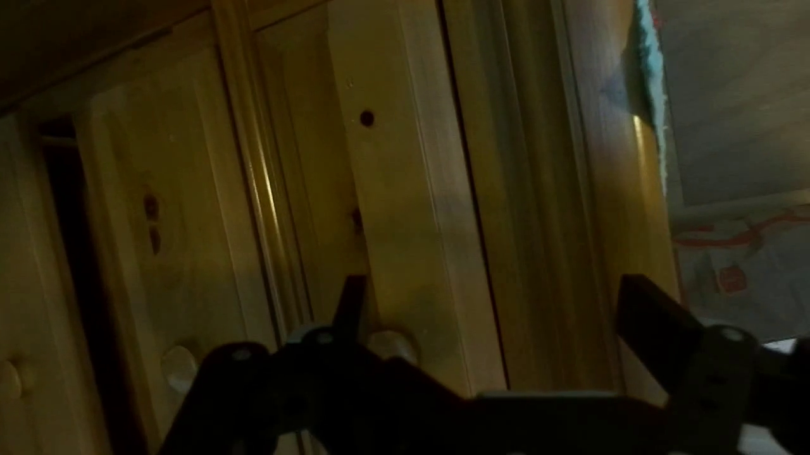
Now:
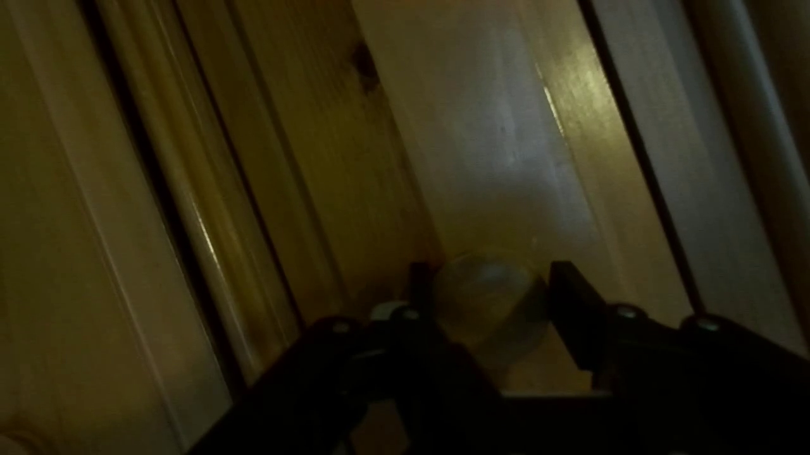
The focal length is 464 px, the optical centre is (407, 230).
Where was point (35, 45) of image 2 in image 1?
[217, 175]
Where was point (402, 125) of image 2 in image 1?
[371, 255]
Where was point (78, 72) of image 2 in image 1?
[233, 192]
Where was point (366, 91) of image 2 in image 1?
[356, 233]
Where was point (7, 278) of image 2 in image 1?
[196, 279]
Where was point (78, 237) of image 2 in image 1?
[225, 270]
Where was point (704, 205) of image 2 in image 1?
[518, 340]
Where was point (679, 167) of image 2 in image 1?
[509, 316]
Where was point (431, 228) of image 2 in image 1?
[377, 310]
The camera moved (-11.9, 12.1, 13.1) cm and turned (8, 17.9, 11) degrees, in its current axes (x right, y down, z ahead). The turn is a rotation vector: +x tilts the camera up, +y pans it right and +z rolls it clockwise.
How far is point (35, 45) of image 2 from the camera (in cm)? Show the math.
Same point in image 1: (217, 175)
Lens distortion: small
Corrected for the turn = (217, 175) rotated by (-8, -17.9, -11) degrees = (14, 297)
Disparity in y = 297 − 45 = 252 px
Pixels from centre = 297 − 230 = 67 px
Depth = (focal length × move down − pixels from centre × move ahead) ÷ disparity = (464 × 12.1 − 67 × 13.1) ÷ 252 = (5614.4 − 877.7) ÷ 252 = 4736.7 ÷ 252 = 18.8 cm
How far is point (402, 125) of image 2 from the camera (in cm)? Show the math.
Same point in image 1: (371, 255)
Lens distortion: small
Corrected for the turn = (371, 255) rotated by (-8, -17.9, -11) degrees = (228, 348)
Disparity in y = 348 − 125 = 223 px
Pixels from centre = 348 − 230 = 118 px
Depth = (focal length × move down − pixels from centre × move ahead) ÷ disparity = (464 × 12.1 − 118 × 13.1) ÷ 223 = (5614.4 − 1545.8) ÷ 223 = 4068.6 ÷ 223 = 18.2 cm
